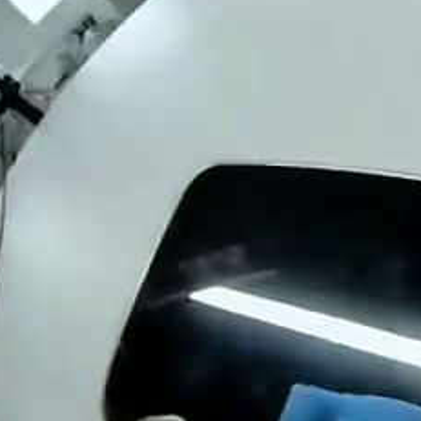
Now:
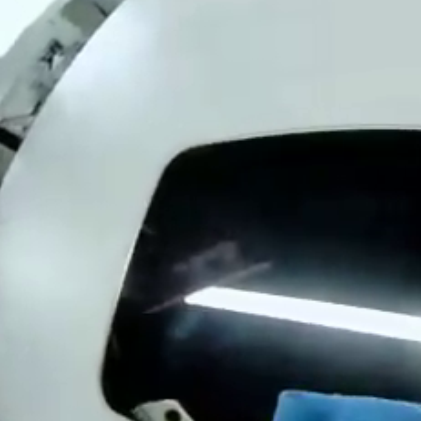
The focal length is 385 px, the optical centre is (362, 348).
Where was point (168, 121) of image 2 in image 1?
[198, 129]
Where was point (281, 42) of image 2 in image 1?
[326, 63]
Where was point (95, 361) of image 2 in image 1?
[101, 371]
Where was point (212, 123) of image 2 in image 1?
[245, 140]
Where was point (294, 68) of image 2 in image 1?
[338, 94]
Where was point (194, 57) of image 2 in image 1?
[231, 63]
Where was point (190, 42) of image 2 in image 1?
[228, 46]
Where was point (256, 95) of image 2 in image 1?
[295, 118]
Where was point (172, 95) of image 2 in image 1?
[204, 101]
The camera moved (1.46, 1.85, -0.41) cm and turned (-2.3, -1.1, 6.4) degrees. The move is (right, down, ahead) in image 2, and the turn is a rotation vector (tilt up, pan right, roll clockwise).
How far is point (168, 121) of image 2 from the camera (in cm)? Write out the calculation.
Same point in image 1: (198, 129)
Lens distortion: too large to triangulate
Estimated depth ~ 21.6 cm
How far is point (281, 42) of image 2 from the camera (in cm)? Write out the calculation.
Same point in image 1: (326, 63)
Lens distortion: too large to triangulate
Estimated depth ~ 19.9 cm
